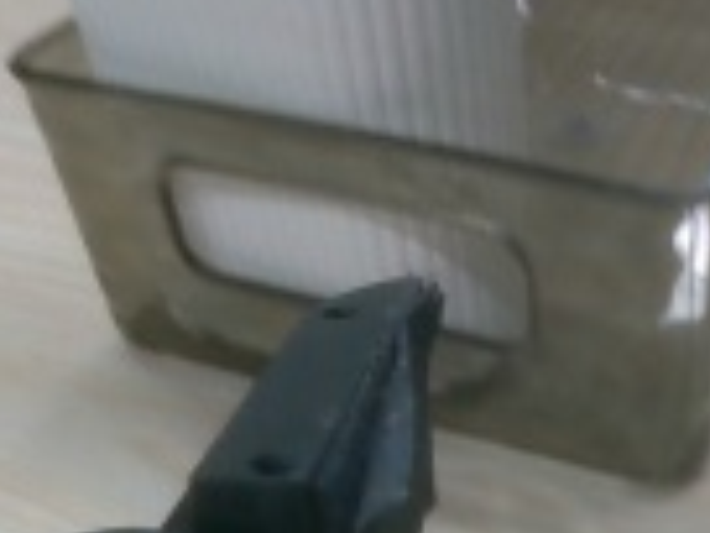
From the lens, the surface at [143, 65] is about 0.245 m away.
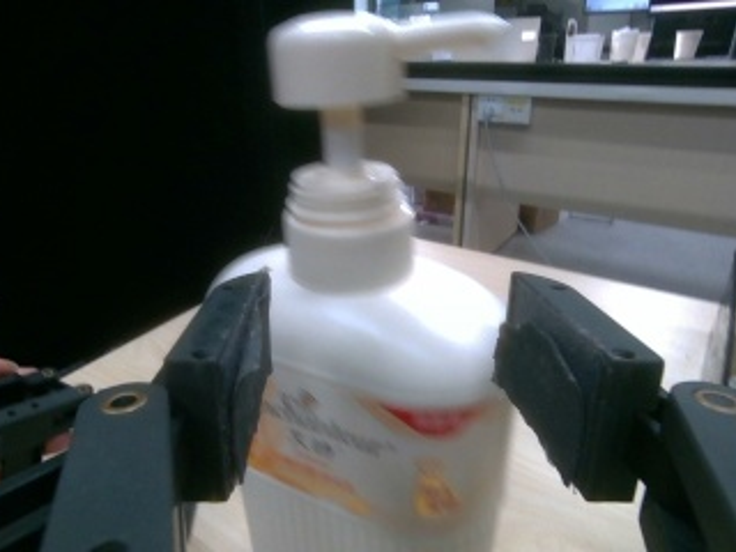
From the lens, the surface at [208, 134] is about 1.395 m away.
